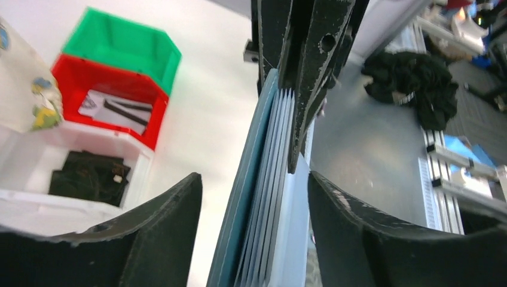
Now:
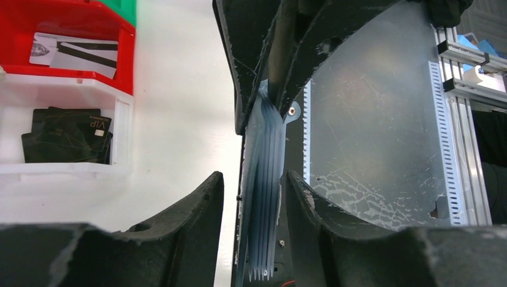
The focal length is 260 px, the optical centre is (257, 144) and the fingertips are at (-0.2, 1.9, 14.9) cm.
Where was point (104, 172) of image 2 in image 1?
[112, 214]
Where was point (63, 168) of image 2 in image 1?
[83, 205]
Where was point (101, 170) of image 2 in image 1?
[112, 212]
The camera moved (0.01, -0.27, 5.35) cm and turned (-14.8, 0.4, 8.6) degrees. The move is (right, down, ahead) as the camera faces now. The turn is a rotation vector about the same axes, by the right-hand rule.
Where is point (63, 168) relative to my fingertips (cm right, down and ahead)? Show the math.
In image 1: (83, 205)
Lens distortion: small
Without the rotation = (83, 205) rotated by (14.8, -0.4, -8.6) degrees = (93, 162)
Disparity in x = 93 - 63 = 30 px
Pixels from centre = 93 - 257 = -164 px
Depth = (focal length * move right - pixels from centre * move ahead) / disparity = (260 * 0.01 - (-164) * 5.35) / 30 = (2.6 - (-877.4)) / 30 = 880 / 30 = 29.3 cm
Right of the camera ~ -22.2 cm
Down from the camera ~ 2.8 cm
Offset = (right, down, depth) - fingertips = (-22.2, 2.8, 29.3) - (-0.2, 1.9, 14.9) = (-22.0, 0.9, 14.4) cm
Between the fingers? no
